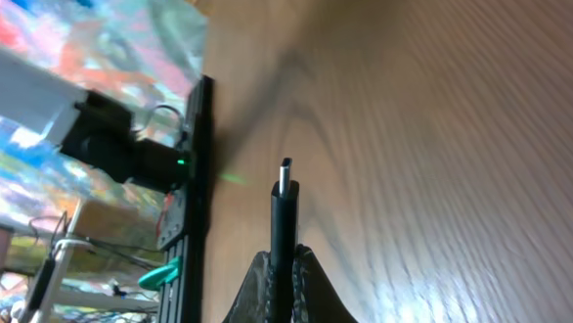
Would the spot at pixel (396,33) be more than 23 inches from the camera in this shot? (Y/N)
N
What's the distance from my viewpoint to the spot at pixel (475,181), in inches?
It's roughly 6.3 inches from the lens.
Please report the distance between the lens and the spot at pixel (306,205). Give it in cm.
Around 25.3 centimeters.
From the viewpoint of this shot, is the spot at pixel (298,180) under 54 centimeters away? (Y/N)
Y
